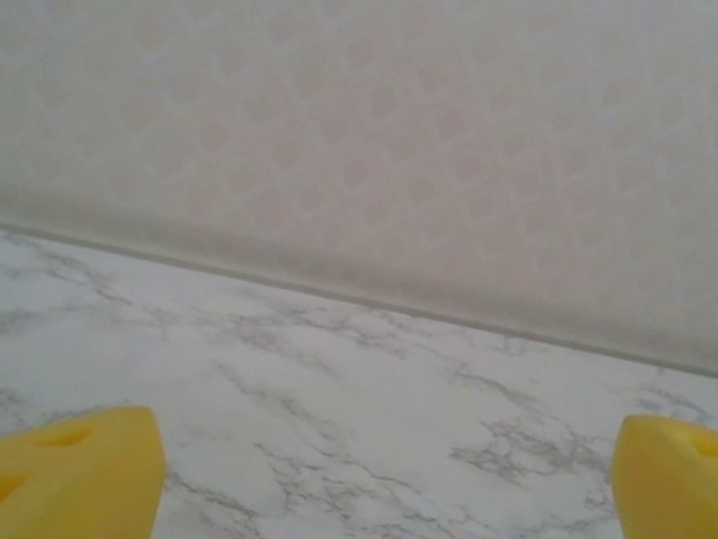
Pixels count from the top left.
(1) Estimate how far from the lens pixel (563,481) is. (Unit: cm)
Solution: 50.7 cm
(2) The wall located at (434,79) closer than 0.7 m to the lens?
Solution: yes
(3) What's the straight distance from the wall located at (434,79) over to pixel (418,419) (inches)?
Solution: 11.1 in
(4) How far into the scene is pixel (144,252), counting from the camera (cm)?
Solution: 58.2 cm
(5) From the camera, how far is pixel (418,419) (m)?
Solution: 0.510 m
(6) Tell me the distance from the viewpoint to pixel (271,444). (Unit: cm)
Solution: 44.4 cm
